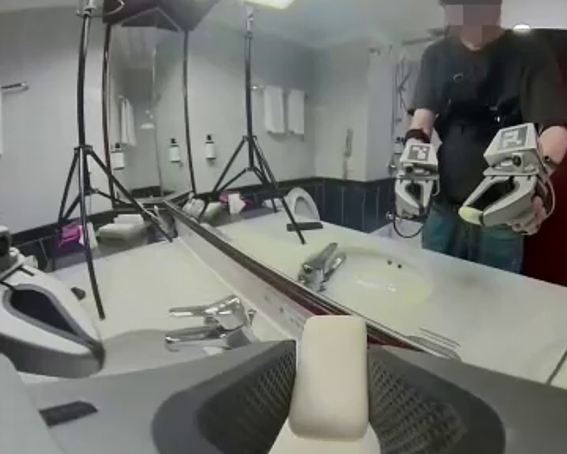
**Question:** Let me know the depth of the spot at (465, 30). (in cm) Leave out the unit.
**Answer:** 45.5

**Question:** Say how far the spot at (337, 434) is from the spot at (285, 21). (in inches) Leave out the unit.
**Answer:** 89.6

